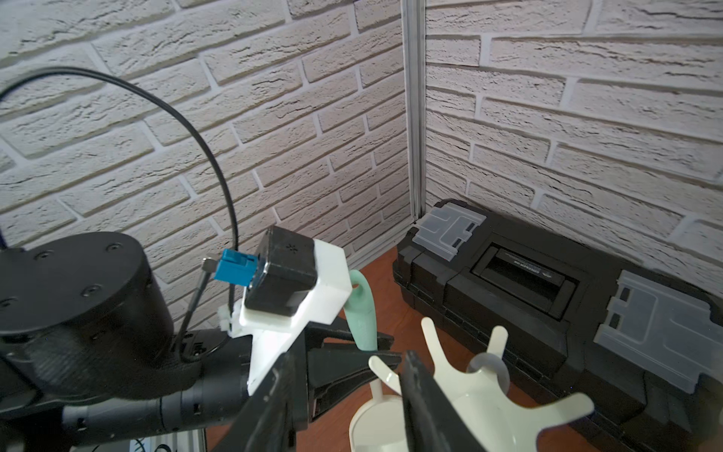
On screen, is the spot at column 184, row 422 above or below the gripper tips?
Below.
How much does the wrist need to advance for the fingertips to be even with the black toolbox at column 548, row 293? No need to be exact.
23 cm.
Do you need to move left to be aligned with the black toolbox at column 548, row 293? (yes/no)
No.
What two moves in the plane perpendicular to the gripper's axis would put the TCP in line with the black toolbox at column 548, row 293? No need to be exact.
29 cm to the right, 16 cm down.
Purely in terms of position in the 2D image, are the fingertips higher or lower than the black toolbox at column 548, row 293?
Lower.
